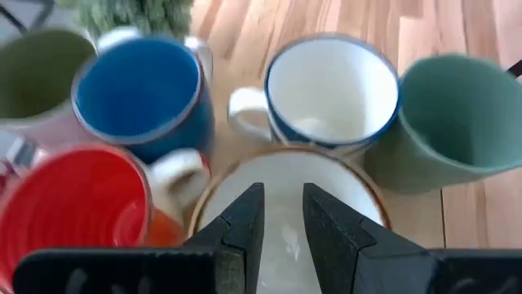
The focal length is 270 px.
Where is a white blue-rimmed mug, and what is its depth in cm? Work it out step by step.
Pixel: (330, 97)
Edges: (265, 81), (399, 105)
Apparent size = √((399 - 265)² + (105 - 81)²) = 136 px
Real size ≈ 8.3 cm
Distance from the camera = focal length × real size / apparent size = 270 × 8.3 / 136 = 16.5 cm
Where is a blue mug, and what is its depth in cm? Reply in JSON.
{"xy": [142, 104], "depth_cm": 21.6}
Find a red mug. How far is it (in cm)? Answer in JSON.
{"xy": [90, 199], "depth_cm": 18.7}
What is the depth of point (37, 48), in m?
0.219
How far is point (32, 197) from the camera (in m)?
0.155
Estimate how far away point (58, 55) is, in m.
0.224
